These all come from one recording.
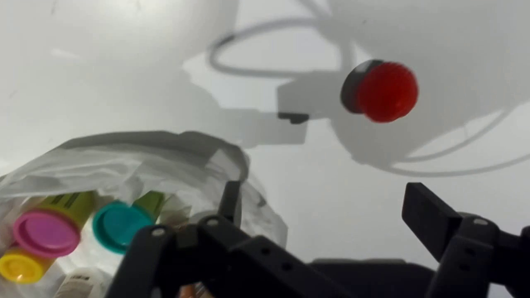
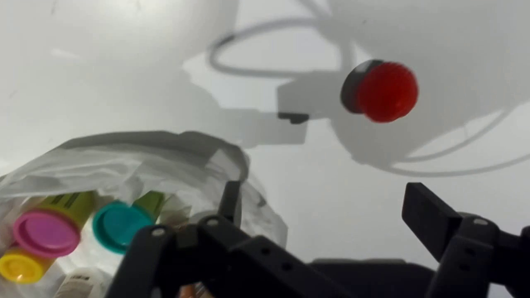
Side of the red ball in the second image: right.
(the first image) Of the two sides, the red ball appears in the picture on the right.
